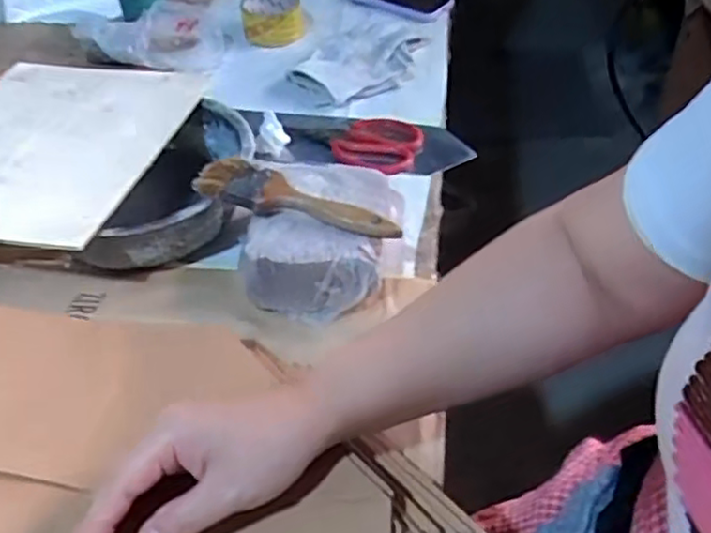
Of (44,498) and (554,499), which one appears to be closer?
(44,498)

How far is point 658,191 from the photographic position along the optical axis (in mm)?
358

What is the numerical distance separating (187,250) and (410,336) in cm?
30.7

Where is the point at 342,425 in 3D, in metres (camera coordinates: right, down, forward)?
(-0.007, 0.089, 0.383)

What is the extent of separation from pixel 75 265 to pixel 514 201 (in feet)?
4.677

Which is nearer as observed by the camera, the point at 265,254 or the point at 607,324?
the point at 607,324

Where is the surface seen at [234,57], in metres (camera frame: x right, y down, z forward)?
(-0.173, -0.299, 0.975)

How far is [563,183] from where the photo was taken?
1.891 meters

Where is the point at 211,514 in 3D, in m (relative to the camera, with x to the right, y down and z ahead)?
(-0.073, 0.126, 0.345)

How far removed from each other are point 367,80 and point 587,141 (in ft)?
4.215

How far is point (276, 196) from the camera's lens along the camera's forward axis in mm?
573

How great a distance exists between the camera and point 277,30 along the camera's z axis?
0.944 m

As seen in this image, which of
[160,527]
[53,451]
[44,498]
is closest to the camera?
[160,527]

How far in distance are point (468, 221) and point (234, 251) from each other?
124.3 cm

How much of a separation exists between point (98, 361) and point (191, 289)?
129 mm

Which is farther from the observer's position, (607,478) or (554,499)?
(554,499)

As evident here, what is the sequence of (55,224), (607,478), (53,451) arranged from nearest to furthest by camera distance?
(607,478) < (53,451) < (55,224)

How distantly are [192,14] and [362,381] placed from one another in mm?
766

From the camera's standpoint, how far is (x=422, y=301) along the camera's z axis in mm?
427

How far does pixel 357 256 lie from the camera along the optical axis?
55.0 centimetres

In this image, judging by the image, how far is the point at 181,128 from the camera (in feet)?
2.216

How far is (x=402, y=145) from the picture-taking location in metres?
0.752

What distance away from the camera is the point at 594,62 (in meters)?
2.150
